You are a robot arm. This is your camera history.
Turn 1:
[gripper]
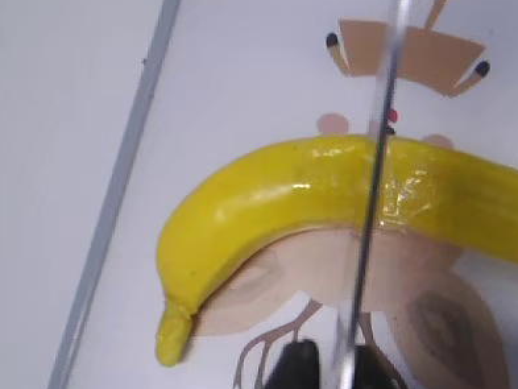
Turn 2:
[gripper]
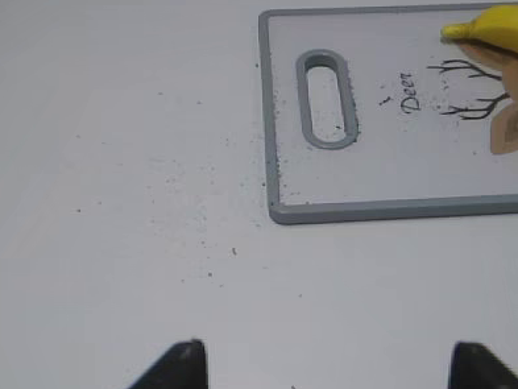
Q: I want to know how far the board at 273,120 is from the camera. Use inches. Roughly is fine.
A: 19 inches
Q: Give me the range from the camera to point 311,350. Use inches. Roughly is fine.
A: 14 inches
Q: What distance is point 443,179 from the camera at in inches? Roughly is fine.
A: 17 inches
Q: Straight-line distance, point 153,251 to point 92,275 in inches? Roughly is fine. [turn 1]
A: 1 inch
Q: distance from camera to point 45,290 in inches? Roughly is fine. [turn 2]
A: 16 inches
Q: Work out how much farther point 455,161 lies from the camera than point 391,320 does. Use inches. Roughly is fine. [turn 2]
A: 3 inches
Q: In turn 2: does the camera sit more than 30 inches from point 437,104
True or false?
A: false
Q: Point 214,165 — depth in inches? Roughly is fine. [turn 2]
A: 18 inches
